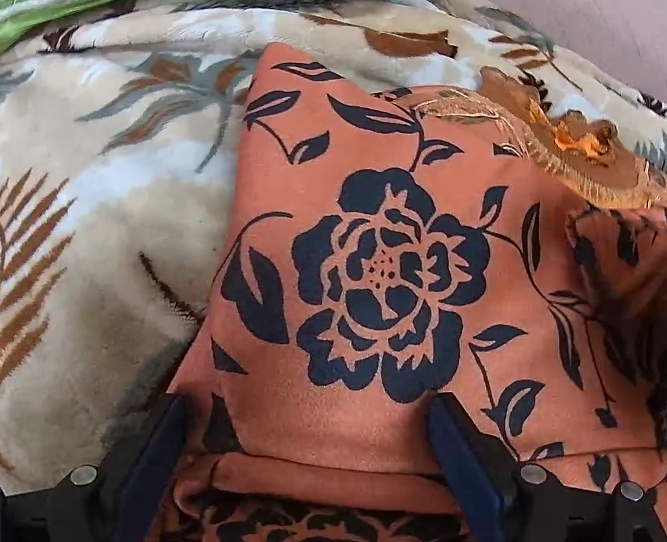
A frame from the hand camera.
I need to know which is nearer the camera, pixel (334, 466) or the orange garment at (380, 270).

pixel (334, 466)

I need to know which is nearer the camera, pixel (548, 239) or pixel (175, 357).

pixel (175, 357)

I need to know which is nearer the camera, pixel (359, 24) or pixel (535, 325).

pixel (535, 325)

I need to know which is nearer the camera, pixel (364, 442) or pixel (489, 99).

pixel (364, 442)

